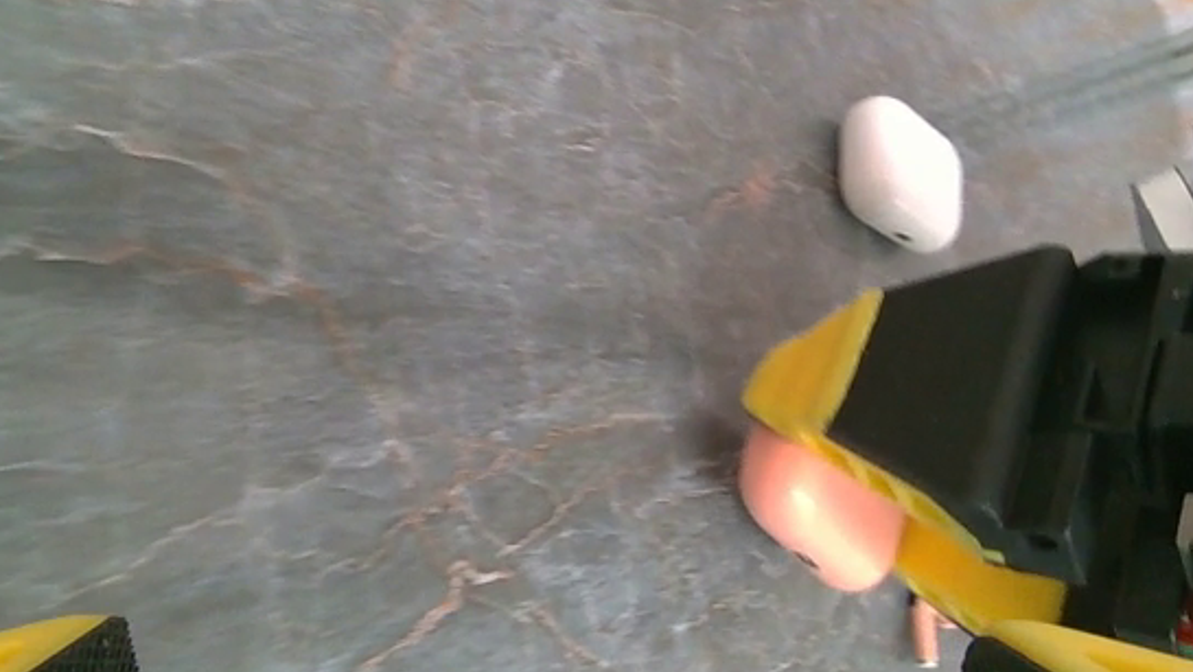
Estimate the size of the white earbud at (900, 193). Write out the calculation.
True size ≈ 4.8 cm
Edges: (900, 101), (900, 244)
Size in pixels = 244 - 101 = 143 px
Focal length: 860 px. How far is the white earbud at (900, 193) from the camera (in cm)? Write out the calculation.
Distance = focal length · true size / size in pixels = 860 · 4.8 / 143 = 28.9 cm
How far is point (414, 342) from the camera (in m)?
0.171
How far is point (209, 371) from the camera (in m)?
0.143
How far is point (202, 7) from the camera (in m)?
0.152
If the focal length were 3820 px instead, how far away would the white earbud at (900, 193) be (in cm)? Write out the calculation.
Distance = focal length · true size / size in pixels = 3820 · 4.8 / 143 = 128.2 cm
